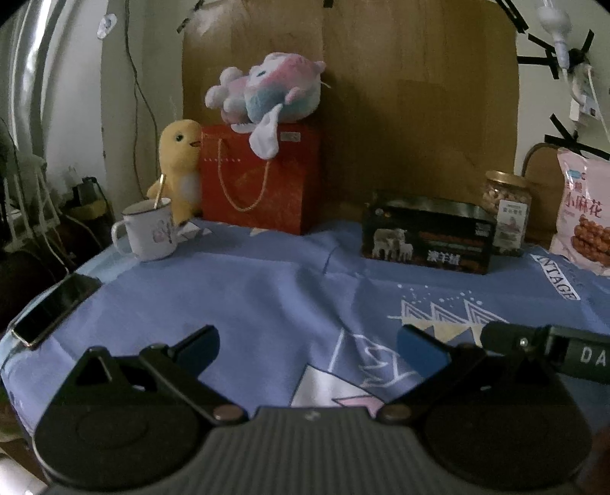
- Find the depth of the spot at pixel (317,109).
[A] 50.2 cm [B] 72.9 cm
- [A] 50.2 cm
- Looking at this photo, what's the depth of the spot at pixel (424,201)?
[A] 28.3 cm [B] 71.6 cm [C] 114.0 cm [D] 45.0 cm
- [D] 45.0 cm
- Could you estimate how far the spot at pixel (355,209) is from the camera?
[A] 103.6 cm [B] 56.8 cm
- [B] 56.8 cm
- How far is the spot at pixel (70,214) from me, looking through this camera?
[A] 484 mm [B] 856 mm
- [A] 484 mm
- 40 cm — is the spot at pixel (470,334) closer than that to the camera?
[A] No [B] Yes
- [B] Yes
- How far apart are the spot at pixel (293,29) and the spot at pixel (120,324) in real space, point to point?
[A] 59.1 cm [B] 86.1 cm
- [A] 59.1 cm
